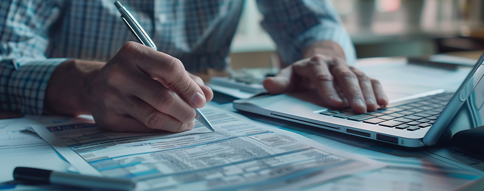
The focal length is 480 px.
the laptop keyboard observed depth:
73.5 centimeters.
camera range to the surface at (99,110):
72.7 centimeters.
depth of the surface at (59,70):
84.9 centimeters.
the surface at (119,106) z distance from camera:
70.6 centimeters.
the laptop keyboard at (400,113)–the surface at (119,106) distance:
42.9 centimeters.
